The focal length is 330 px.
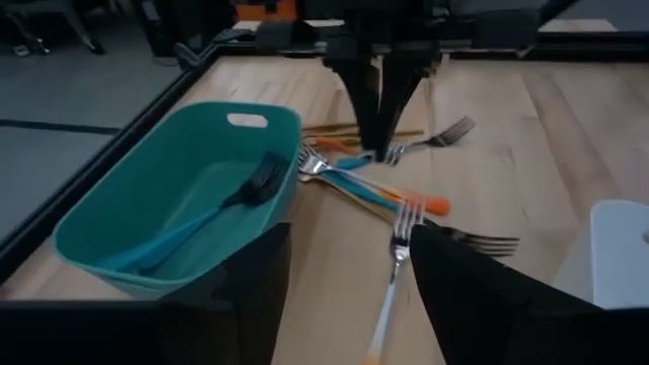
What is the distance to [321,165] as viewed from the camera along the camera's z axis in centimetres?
38.0

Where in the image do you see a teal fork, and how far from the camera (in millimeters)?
[203,219], 324 millimeters

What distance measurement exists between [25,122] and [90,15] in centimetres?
192.1

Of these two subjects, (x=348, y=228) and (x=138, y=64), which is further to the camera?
(x=138, y=64)

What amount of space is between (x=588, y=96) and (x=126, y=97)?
2702 millimetres

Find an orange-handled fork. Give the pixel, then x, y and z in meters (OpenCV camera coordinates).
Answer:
[383, 316], at (0.045, 0.103, 0.257)

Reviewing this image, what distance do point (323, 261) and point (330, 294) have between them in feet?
0.109

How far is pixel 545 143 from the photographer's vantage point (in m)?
0.391

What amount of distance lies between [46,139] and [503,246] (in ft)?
8.670

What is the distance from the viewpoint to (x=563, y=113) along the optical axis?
16.99 inches

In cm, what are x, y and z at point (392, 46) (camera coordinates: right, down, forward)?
(4.2, -8.8, 20.6)

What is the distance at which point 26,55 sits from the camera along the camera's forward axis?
3.064 m

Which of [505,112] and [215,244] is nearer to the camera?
[215,244]

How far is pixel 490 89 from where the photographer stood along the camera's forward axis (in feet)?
1.583

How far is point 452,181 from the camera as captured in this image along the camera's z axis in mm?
356

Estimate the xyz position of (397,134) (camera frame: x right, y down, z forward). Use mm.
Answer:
(90, -66, 420)

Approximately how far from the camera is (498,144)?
1.296ft

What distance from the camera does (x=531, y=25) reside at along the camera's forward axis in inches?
6.87

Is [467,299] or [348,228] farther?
[348,228]
